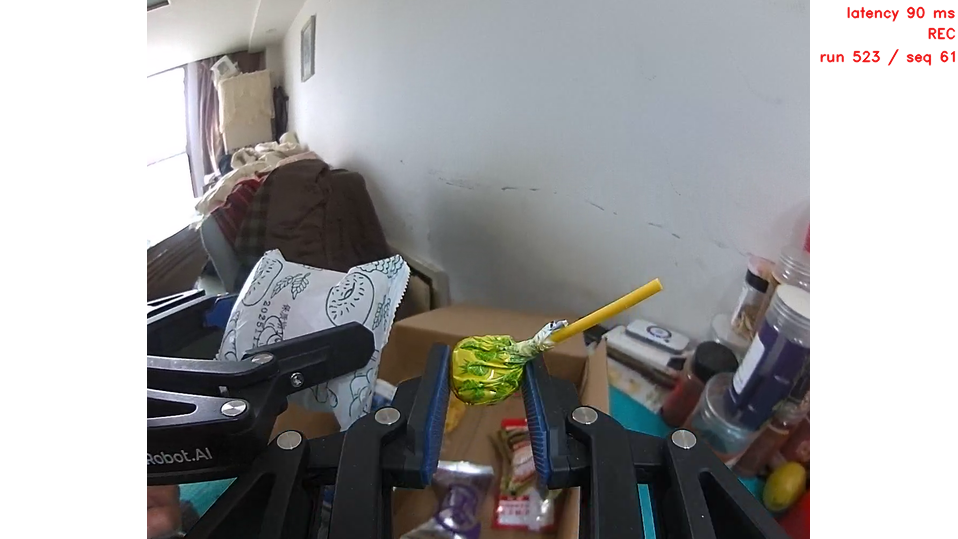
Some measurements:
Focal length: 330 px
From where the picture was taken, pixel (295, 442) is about 6.4 cm away.
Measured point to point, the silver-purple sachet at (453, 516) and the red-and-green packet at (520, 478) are 6.4 cm apart.
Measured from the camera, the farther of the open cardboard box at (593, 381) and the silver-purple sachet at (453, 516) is the open cardboard box.
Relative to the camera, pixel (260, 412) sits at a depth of 6.5 cm.
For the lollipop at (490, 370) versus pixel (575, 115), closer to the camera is the lollipop at (490, 370).
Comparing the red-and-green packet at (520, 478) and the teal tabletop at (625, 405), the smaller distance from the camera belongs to the red-and-green packet.
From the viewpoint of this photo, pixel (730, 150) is 30.2 cm away.
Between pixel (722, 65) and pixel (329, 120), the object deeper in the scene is pixel (329, 120).
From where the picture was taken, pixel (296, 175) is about 68.1 cm away.
